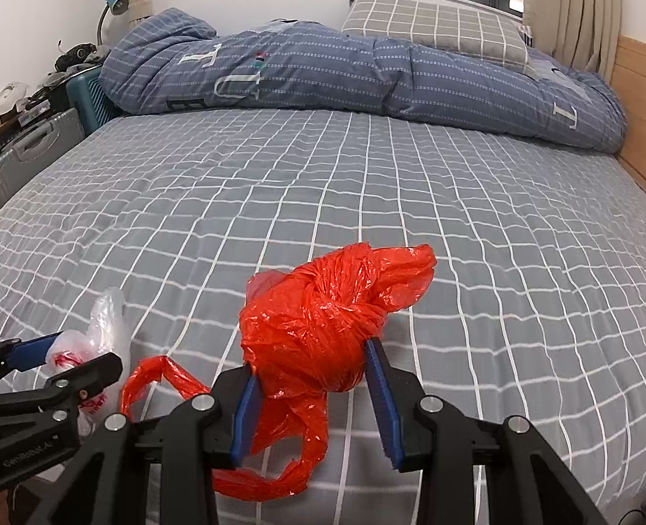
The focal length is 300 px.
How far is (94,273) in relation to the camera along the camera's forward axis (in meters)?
0.268

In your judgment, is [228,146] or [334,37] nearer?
[228,146]

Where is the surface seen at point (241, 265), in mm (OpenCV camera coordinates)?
(-81, 3, 290)

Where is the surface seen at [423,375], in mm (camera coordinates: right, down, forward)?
(73, 81, 197)

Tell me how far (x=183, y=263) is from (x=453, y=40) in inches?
36.07

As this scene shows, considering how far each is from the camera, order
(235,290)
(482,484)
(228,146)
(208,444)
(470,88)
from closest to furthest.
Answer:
1. (208,444)
2. (482,484)
3. (235,290)
4. (228,146)
5. (470,88)

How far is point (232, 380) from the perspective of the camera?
8.7cm

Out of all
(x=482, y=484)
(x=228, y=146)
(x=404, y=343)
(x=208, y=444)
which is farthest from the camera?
(x=228, y=146)

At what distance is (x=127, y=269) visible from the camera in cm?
27.7

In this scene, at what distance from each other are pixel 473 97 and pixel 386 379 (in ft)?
2.591

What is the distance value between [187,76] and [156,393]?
0.889 meters

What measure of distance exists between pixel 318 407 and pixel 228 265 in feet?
0.696

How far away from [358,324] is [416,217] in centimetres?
27.0

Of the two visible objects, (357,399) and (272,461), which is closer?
(272,461)

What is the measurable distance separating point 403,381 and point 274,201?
0.321 metres

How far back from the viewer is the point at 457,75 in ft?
1.951

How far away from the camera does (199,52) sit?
0.687m

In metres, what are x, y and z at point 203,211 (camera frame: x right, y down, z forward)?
(-0.153, -0.067, 0.359)

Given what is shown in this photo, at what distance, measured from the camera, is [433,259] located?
15.6cm

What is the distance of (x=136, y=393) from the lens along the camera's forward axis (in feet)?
0.400

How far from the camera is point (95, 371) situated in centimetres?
11.7

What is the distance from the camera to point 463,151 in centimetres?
56.4

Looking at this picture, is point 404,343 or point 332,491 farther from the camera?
point 404,343
